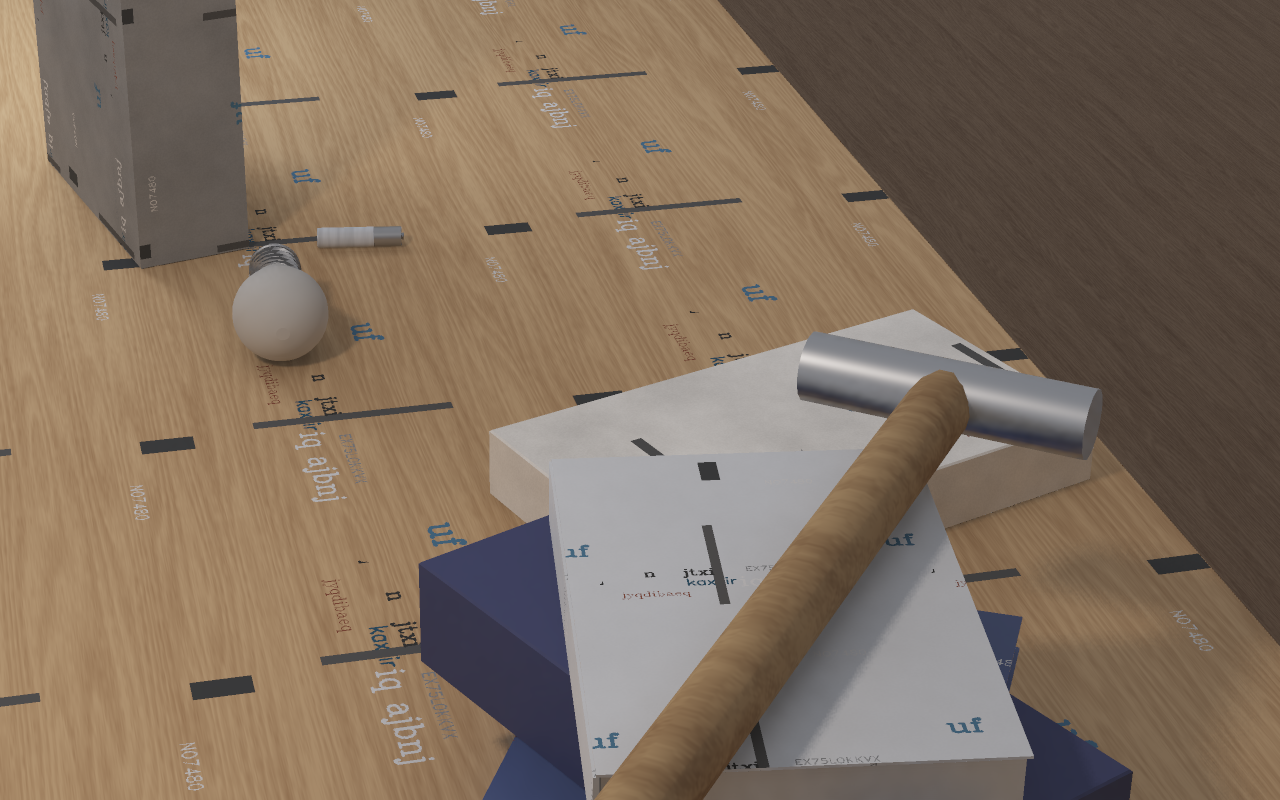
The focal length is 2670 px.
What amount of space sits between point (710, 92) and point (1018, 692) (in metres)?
0.651

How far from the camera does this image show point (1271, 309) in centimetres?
351.1

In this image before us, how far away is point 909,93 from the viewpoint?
4190mm

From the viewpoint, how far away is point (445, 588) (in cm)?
94.2

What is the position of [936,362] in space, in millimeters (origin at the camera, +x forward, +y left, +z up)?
(986, -110, 14)

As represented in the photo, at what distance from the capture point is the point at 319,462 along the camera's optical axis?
119.2cm

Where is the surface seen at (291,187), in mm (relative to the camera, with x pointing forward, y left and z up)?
(1468, 192, 117)

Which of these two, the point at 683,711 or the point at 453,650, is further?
the point at 453,650

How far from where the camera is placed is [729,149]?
1.527 m

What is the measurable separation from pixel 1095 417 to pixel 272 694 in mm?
330

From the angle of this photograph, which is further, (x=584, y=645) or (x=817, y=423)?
(x=817, y=423)

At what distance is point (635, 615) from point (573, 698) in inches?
1.33

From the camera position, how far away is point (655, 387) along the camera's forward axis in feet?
3.911

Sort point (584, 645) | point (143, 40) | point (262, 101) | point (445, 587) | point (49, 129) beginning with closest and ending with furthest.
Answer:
point (584, 645) < point (445, 587) < point (143, 40) < point (49, 129) < point (262, 101)

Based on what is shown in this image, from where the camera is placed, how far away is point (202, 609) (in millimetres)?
1082

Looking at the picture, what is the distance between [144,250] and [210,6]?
132 millimetres

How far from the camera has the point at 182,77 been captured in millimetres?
1335
